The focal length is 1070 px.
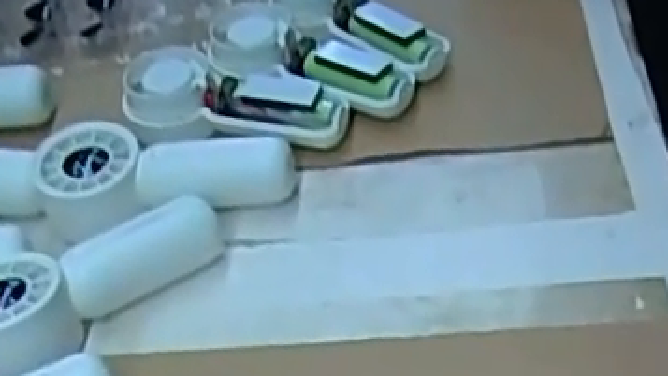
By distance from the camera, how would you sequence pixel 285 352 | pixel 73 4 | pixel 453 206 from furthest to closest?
pixel 73 4 > pixel 453 206 > pixel 285 352

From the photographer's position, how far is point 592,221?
44.3 cm

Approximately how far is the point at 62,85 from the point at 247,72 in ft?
0.376

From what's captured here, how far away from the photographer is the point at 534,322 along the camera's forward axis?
15.98 inches

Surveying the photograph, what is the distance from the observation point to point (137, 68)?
516 mm

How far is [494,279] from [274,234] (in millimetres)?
101

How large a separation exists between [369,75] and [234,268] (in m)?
0.114

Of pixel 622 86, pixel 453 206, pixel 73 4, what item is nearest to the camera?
pixel 453 206

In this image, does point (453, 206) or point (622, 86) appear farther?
point (622, 86)

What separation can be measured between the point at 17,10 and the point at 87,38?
0.063 meters

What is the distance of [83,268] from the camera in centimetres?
43.2

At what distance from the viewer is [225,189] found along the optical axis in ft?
1.556

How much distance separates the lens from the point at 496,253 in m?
0.433

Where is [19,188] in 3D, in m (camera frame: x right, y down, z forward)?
(-0.140, 0.000, 0.488)

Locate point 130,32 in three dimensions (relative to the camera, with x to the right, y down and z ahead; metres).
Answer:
(-0.109, -0.083, 0.581)

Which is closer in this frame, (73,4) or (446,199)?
(446,199)

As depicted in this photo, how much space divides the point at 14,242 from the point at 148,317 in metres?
0.065

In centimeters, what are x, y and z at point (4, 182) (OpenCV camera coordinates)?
(-14.7, -0.3, 48.9)

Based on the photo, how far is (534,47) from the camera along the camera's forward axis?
0.527 metres

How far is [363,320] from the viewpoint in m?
0.422

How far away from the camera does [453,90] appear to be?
1.670ft

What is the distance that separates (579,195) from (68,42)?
288mm

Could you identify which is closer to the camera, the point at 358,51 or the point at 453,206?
the point at 453,206
